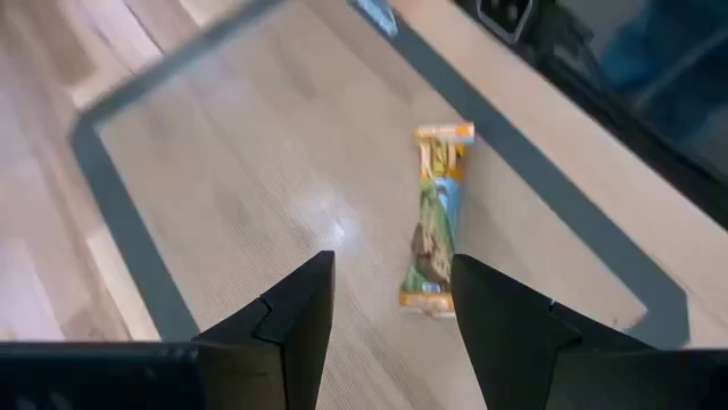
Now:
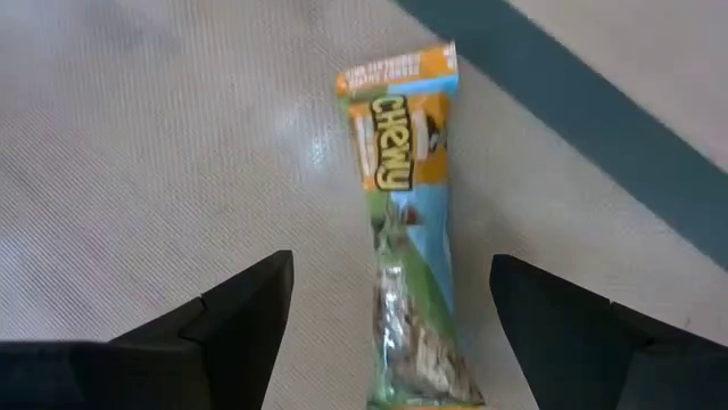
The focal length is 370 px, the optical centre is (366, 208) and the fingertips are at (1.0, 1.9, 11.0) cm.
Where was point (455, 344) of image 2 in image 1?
[454, 257]
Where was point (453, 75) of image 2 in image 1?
[471, 138]
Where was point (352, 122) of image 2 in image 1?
[419, 148]
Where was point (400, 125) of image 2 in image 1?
[443, 153]
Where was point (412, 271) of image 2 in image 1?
[438, 216]
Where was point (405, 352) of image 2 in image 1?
[428, 254]
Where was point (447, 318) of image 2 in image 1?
[451, 240]
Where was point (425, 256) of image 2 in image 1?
[446, 210]
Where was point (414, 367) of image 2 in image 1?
[431, 263]
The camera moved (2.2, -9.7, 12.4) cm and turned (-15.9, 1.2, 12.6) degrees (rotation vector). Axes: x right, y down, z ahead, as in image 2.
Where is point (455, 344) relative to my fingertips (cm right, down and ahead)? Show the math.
Same point in image 1: (454, 257)
Lens distortion: small
Without the rotation = (454, 257) rotated by (15.9, -1.2, -12.6) degrees = (444, 135)
Shift in y = 135 − 344 = -209 px
Pixels from centre = 135 − 208 = -73 px
Depth = (focal length × move down − pixels from centre × move ahead) / shift = (370 × (-9.7) − (-73) × 12.4) / (-209) = (-3589 − (-905.2)) / (-209) = -2683.8 / (-209) = 12.8 cm
Right of the camera = (x − centre x) × depth / focal length = (455 − 366) × 12.8 / 370 = 3.1 cm
Down from the camera = (y − centre y) × depth / focal length = (344 − 208) × 12.8 / 370 = 4.7 cm
Offset = (right, down, depth) − fingertips = (3.1, 4.7, 12.8) − (1.0, 1.9, 11.0) = (2.1, 2.8, 1.8) cm
Between the fingers? no
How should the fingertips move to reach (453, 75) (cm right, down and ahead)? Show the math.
Same point in image 1: (471, 138)
Lens distortion: small
Without the rotation = (471, 138) rotated by (15.9, -1.2, -12.6) degrees = (442, 0)
Shift in y = 0 − 75 = -75 px
Pixels from centre = 0 − 208 = -208 px
Depth = (focal length × move down − pixels from centre × move ahead) / shift = (370 × (-9.7) − (-208) × 12.4) / (-75) = (-3589 − (-2579.2)) / (-75) = -1009.8 / (-75) = 13.5 cm
Right of the camera = (x − centre x) × depth / focal length = (453 − 366) × 13.5 / 370 = 3.2 cm
Down from the camera = (y − centre y) × depth / focal length = (75 − 208) × 13.5 / 370 = -4.9 cm
Offset = (right, down, depth) − fingertips = (3.2, -4.9, 13.5) − (1.0, 1.9, 11.0) = (2.2, -6.8, 2.5) cm
Between the fingers? no
